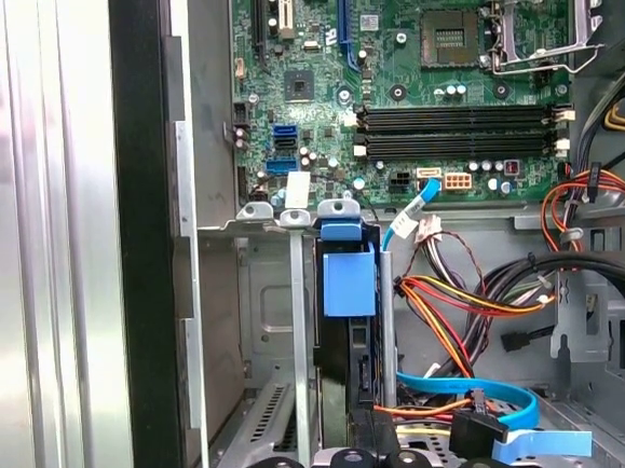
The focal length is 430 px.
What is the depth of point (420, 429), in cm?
17.2
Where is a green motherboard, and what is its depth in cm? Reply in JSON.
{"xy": [351, 88], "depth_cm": 30.9}
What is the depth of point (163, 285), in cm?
16.0
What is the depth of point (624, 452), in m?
0.241
